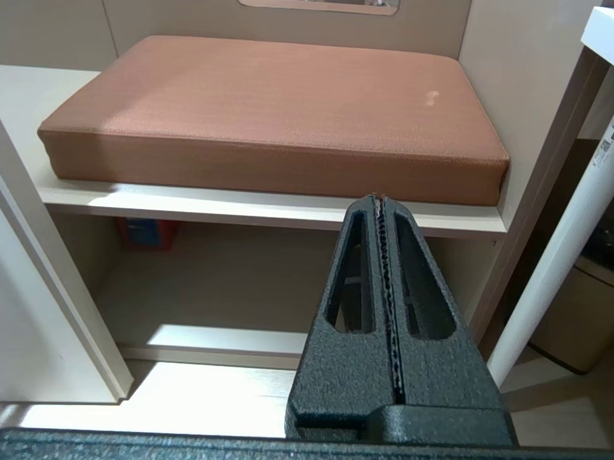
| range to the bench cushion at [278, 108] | 654 mm |
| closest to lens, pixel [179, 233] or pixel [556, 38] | Pixel [556, 38] |
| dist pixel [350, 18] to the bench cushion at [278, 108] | 374 mm |
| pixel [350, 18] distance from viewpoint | 880 mm |
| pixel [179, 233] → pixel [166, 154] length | 501 mm |
